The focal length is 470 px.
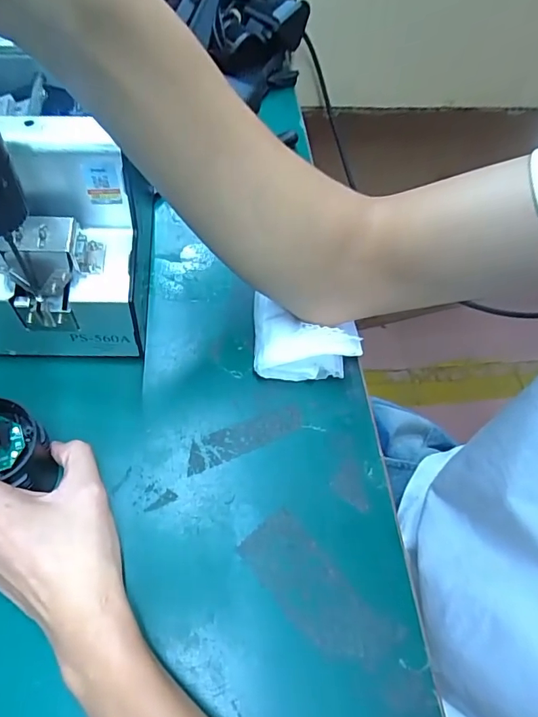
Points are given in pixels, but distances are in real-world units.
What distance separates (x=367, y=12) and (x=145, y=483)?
642 millimetres

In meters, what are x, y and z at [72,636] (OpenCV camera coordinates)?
(-0.106, 0.150, 0.222)

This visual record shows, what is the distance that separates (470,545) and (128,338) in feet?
0.969

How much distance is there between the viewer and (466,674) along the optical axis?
0.300 meters

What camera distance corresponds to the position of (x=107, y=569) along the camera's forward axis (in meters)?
0.240

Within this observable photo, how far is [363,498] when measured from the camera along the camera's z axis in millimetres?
333

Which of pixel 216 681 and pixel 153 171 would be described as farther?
pixel 216 681

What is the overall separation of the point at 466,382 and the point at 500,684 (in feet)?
3.460

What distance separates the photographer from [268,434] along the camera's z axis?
0.344 meters

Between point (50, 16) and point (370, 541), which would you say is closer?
point (50, 16)

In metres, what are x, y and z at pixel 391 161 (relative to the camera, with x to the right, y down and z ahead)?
(0.182, -0.309, 0.831)

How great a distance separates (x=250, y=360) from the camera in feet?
1.217

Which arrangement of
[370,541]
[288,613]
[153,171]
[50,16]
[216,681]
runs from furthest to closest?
[370,541] → [288,613] → [216,681] → [153,171] → [50,16]

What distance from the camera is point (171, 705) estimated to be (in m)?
0.213

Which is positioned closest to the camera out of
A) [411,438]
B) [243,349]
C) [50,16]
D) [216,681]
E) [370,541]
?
[50,16]

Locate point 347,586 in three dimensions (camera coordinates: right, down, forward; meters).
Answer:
(0.047, 0.151, 0.305)

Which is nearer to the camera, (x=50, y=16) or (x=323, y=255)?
(x=50, y=16)

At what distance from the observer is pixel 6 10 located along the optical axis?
15.6 centimetres

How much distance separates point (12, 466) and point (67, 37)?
211 millimetres

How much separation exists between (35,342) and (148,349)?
8.6 cm

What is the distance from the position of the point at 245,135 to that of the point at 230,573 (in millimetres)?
254

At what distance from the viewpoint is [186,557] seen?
294 mm

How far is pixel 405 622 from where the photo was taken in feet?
0.985
